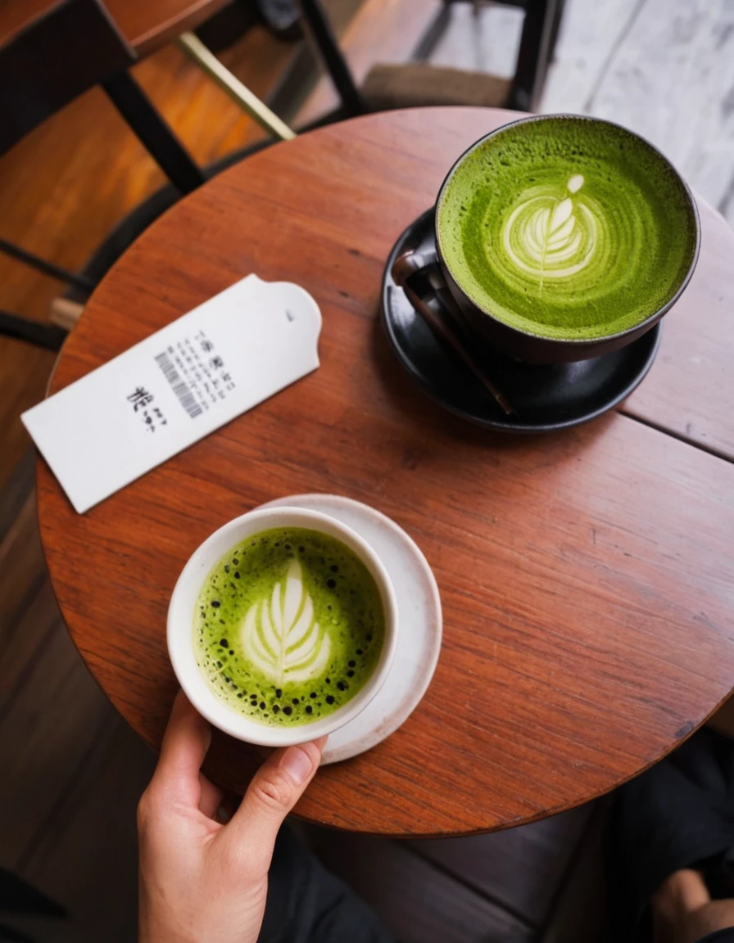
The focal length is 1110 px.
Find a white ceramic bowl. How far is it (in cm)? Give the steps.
Pixel: (188, 613)
Opposite edges: (242, 739), (293, 507)
Span in pixels = √((293 − 242)² + (739 − 507)²) = 238 px
True span ≈ 10.1 cm
Depth = focal length × true span / span in pixels = 1110 × 10.1 / 238 = 47.1 cm
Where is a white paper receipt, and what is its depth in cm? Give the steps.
Pixel: (176, 385)
Opposite edges: (49, 462), (315, 304)
Span in pixels = √((315 − 49)² + (462 − 304)²) = 309 px
True span ≈ 15.7 cm
Depth = focal length × true span / span in pixels = 1110 × 15.7 / 309 = 56.4 cm
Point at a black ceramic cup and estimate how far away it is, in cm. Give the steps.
Pixel: (484, 313)
Opposite edges: (439, 302), (696, 209)
Span in pixels = √((696 − 439)² + (302 − 209)²) = 273 px
True span ≈ 12.2 cm
Depth = focal length × true span / span in pixels = 1110 × 12.2 / 273 = 49.6 cm
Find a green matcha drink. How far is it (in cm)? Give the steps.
Pixel: (567, 228)
Opposite edges: (437, 211), (694, 245)
Span in pixels = √((694 − 437)² + (245 − 211)²) = 259 px
True span ≈ 11.9 cm
Depth = focal length × true span / span in pixels = 1110 × 11.9 / 259 = 51.0 cm
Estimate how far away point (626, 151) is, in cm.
50.8
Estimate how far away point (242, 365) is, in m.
0.564
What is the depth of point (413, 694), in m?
0.505
